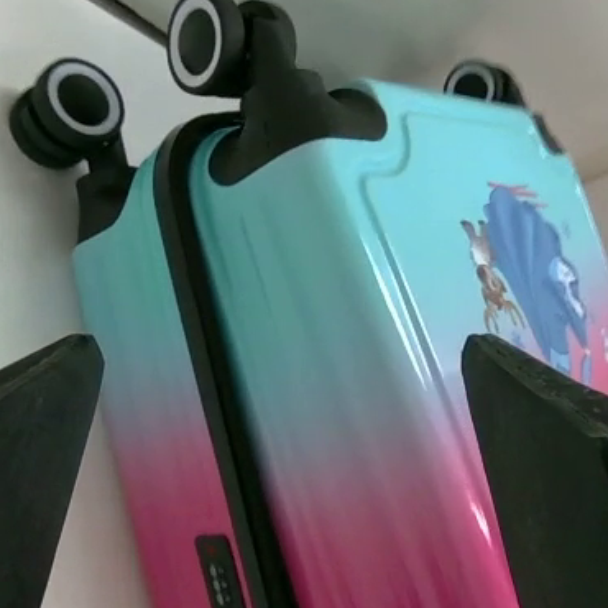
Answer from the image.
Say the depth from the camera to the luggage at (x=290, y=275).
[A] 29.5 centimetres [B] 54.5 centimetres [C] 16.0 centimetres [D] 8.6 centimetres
A
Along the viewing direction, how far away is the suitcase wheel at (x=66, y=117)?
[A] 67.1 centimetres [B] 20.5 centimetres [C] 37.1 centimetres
C
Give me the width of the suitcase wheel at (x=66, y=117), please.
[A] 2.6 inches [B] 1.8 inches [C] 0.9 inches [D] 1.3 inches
A
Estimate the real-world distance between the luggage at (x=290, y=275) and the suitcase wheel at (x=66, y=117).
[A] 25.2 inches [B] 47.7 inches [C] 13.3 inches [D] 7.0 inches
D
